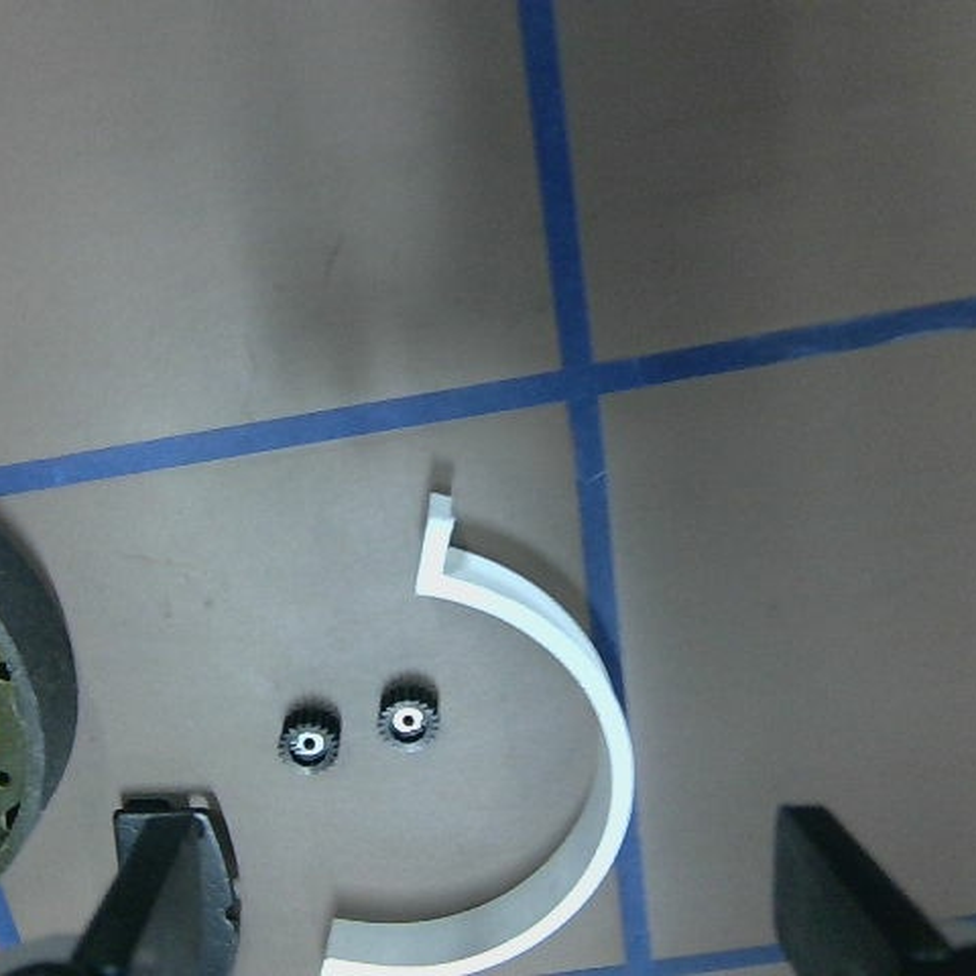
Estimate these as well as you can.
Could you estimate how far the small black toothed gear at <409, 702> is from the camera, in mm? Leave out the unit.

326

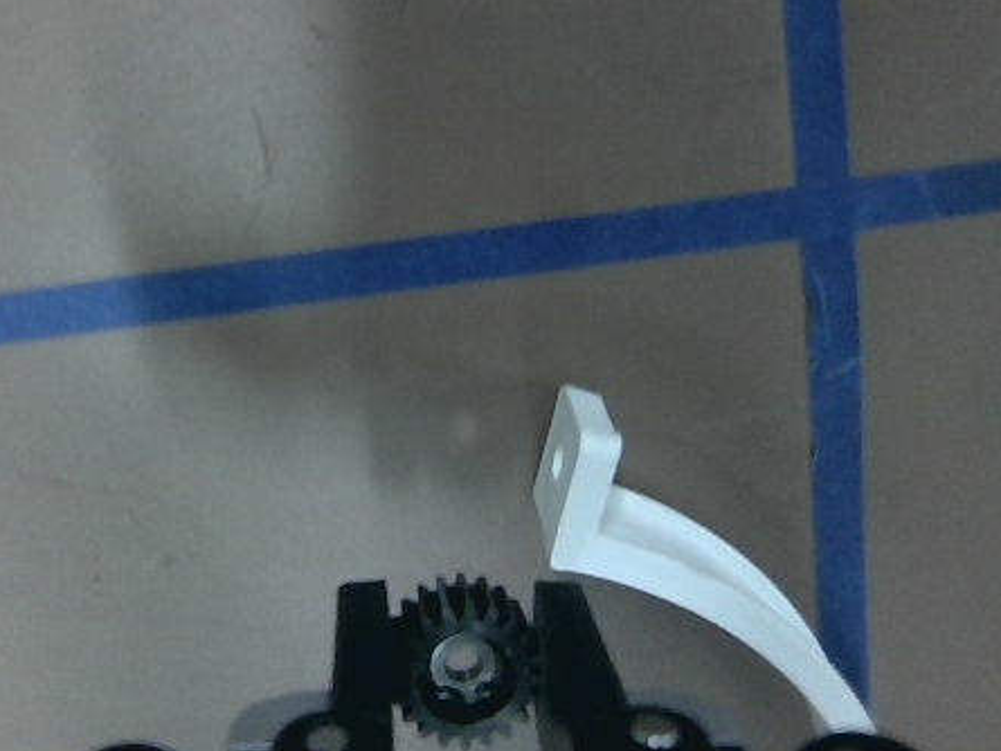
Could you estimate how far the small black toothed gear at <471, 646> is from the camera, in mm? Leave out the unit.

143

